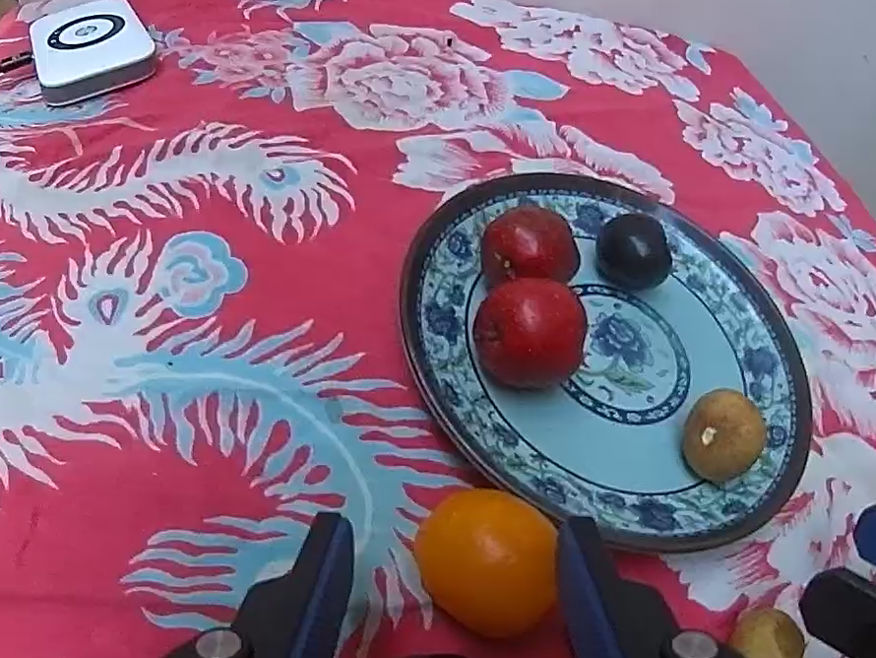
- The red fruit near (527, 331) to the blue-patterned plate near (587, 447), how far?
[1] 0.069 m
[2] 0.040 m
- [2] 0.040 m
- Estimate the red fruit near (527, 331)'s real width, not how big it looks in the image.
[1] 0.065 m
[2] 0.138 m
[3] 0.031 m
- [3] 0.031 m
